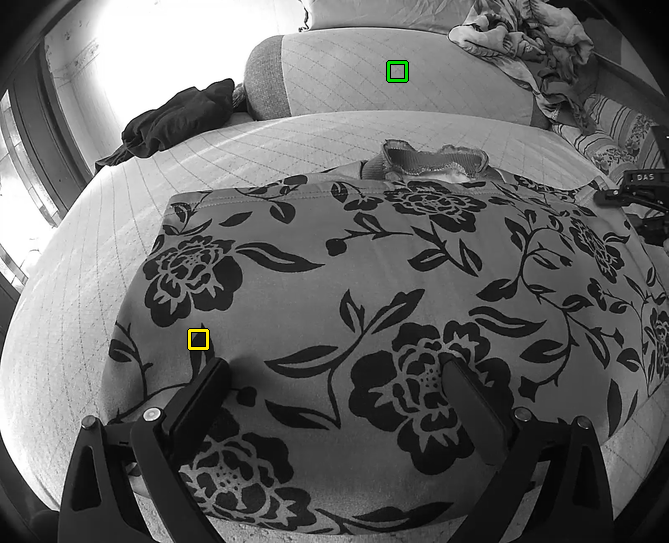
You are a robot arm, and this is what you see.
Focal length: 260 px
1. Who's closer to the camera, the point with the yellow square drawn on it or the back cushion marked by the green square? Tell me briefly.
Pretty sure it's the point with the yellow square drawn on it.
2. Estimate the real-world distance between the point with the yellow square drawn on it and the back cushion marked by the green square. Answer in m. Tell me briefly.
The distance is about 0.592 meters.
